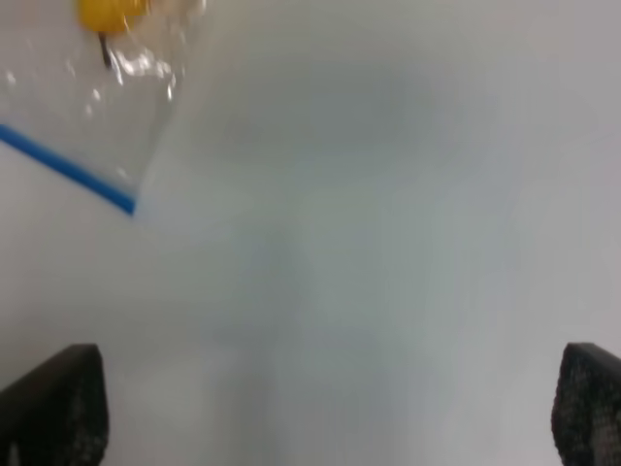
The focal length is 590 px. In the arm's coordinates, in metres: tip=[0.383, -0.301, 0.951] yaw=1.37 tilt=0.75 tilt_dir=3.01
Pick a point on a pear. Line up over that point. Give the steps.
Pear: pixel (107, 15)
Spot straight below the gripper: (327, 423)
Gap right in the picture ~ -0.136 m
Gap up in the picture ~ 0.245 m
Picture right, in the arm's axes = (cos(yaw), sin(yaw)) = (cos(1.37), sin(1.37)) = (0.199, 0.980)
Picture up, in the arm's axes = (-sin(yaw), cos(yaw)) = (-0.980, 0.199)
Move = gap right * picture right + gap up * picture up = -0.136 * (0.199, 0.980) + 0.245 * (-0.980, 0.199) = (-0.267, -0.085) m
Goal = tip + move = (0.383, -0.301) + (-0.267, -0.085) = (0.116, -0.386) m
Distance to move = sqrt((-0.267)**2 + (-0.085)**2) = 0.280 m
Lined up before moving (within 0.02 m)? 0.280 >= 0.02, so no
